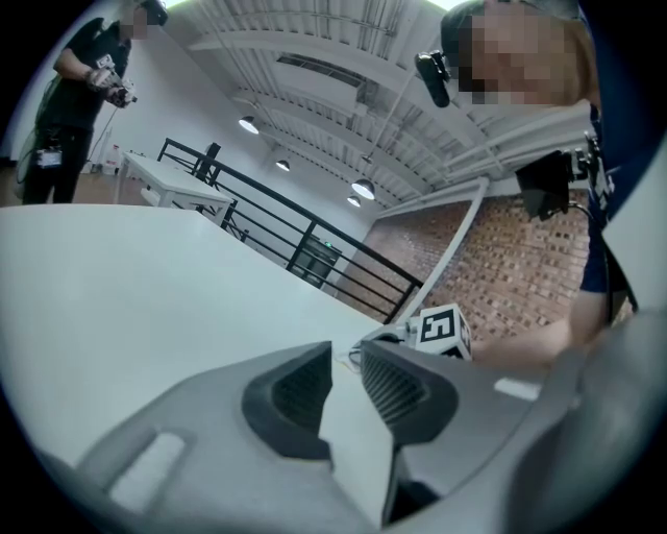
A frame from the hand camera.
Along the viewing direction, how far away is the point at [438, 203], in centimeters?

232 centimeters

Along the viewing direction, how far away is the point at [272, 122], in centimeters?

336 centimeters

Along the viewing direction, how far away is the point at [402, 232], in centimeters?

308 centimeters

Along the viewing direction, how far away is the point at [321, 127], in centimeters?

246 centimeters

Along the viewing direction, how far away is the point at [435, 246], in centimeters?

195 centimeters

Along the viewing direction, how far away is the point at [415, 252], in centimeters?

232 centimeters

